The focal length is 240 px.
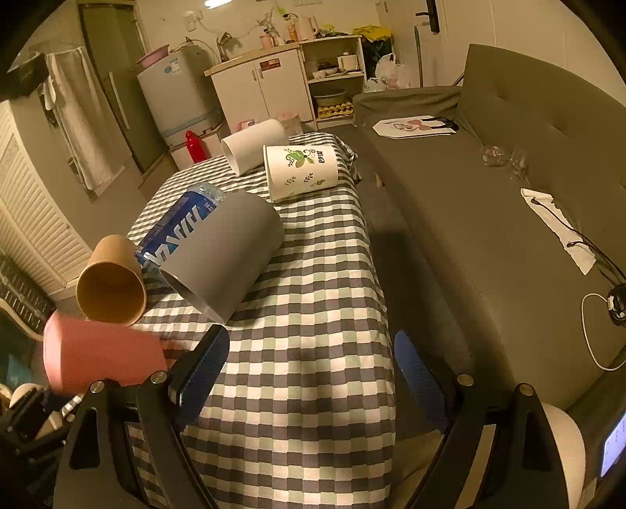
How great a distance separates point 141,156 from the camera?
4.431 ft

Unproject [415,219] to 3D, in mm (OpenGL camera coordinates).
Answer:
(275, 116, -599)

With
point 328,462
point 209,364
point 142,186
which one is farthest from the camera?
point 142,186

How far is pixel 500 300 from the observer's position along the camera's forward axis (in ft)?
1.16

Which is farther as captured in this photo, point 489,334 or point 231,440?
point 489,334

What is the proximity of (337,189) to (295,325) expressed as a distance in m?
0.18

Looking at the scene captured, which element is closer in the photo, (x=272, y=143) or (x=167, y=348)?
(x=167, y=348)

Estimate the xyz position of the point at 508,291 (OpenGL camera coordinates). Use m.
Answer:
(0.382, -0.056, -0.355)

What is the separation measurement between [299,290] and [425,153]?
0.75 m

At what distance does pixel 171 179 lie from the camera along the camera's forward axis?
466 millimetres

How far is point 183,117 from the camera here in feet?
4.80

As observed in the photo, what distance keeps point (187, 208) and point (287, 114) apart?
1.81m

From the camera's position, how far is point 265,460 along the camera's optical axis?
116mm

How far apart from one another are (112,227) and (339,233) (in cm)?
142.8

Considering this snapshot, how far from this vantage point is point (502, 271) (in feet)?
1.26

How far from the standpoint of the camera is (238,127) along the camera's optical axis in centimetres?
168.5

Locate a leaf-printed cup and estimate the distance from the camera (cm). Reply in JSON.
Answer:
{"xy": [301, 170], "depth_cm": 25.2}

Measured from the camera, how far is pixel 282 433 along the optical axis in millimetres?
128
